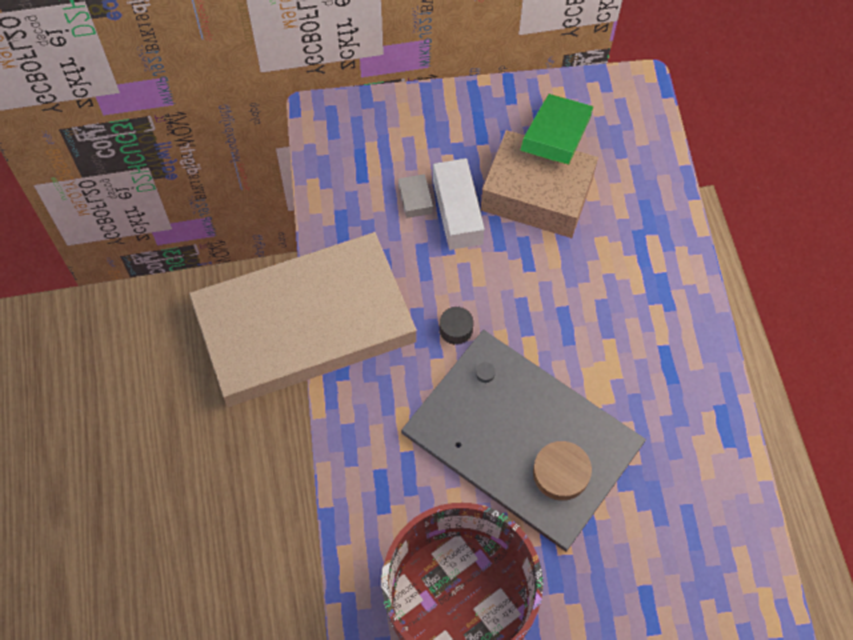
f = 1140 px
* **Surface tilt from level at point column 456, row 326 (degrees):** 0
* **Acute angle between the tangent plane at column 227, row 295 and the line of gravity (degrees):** 90
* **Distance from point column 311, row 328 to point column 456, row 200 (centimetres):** 17.2
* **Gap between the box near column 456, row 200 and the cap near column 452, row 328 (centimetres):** 6.3
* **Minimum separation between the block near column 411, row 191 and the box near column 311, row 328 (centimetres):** 3.8
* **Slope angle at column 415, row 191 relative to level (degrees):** 0
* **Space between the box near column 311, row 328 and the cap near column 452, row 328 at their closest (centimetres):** 2.1
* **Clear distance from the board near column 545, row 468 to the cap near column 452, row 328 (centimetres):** 0.6
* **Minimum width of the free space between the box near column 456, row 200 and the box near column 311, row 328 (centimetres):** 5.9
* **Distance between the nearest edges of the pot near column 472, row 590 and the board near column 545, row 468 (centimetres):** 2.6
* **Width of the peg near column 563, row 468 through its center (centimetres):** 4.5
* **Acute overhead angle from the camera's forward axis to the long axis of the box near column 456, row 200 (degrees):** 12
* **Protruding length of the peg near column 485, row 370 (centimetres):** 0.7
